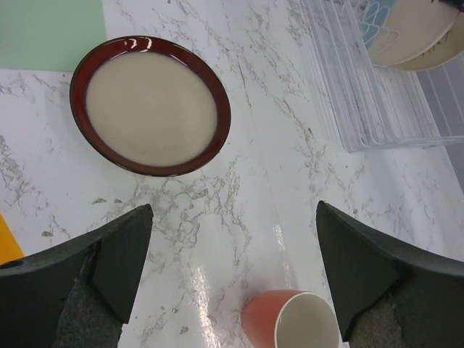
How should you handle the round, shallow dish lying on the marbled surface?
Grip it gently by its rim and keep it steady so it doesn't slip or chip.
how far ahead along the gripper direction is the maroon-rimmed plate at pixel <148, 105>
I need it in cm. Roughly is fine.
23
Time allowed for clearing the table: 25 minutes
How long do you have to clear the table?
You have 25 minutes to clear the table.
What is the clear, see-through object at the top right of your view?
It looks like a clear plastic rack or holder with dishes in it.
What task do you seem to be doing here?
Putting dishes in a rack
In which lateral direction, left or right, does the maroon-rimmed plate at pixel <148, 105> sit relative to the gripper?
left
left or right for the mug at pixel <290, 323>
right
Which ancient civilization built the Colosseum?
The ancient Romans built the Colosseum.
